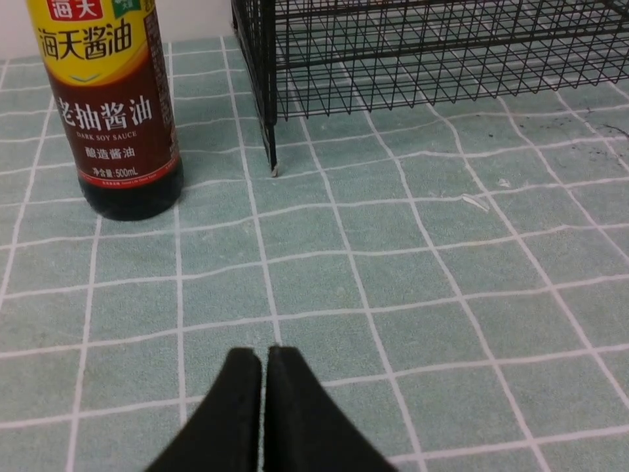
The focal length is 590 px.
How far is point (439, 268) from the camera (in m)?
0.311
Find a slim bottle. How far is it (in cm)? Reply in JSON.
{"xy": [117, 111], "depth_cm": 30.0}
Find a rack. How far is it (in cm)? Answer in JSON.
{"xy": [419, 52], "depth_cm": 49.8}
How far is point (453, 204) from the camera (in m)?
0.351
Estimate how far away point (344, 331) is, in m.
0.281
